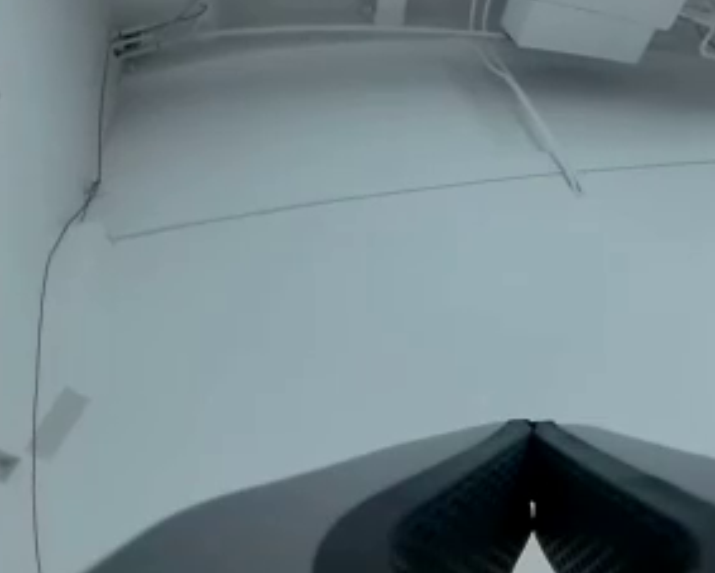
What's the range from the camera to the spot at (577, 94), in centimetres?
Roughly 164.2 centimetres from the viewpoint.

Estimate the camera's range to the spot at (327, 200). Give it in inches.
51.8 inches.

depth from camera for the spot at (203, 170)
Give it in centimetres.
Maybe 141.7 centimetres.

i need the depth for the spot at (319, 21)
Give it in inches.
It's 65.1 inches away.

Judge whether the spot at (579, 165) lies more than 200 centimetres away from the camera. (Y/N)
N

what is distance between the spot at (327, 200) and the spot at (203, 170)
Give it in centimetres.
The distance is about 48.6 centimetres.

